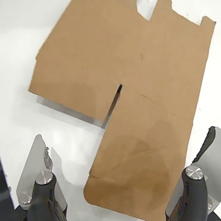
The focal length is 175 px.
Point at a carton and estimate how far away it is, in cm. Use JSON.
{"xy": [137, 48], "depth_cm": 17.9}
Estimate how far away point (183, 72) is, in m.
0.186
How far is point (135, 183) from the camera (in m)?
0.151
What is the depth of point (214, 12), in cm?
22.8
